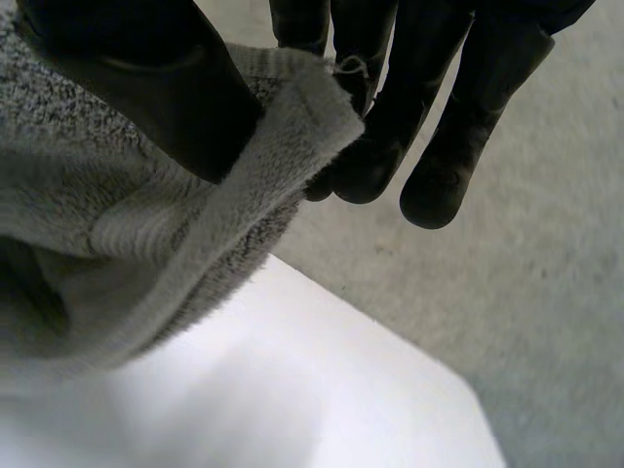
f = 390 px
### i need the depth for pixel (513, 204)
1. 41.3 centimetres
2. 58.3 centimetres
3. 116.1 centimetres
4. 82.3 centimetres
2. 58.3 centimetres

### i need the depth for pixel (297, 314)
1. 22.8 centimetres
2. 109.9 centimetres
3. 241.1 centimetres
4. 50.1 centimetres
4. 50.1 centimetres

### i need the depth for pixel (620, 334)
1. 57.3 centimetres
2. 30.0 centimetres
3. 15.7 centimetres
1. 57.3 centimetres

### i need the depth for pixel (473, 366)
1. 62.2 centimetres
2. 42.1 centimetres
1. 62.2 centimetres

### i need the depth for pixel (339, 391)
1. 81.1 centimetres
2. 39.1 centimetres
2. 39.1 centimetres

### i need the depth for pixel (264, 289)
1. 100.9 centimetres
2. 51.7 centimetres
2. 51.7 centimetres

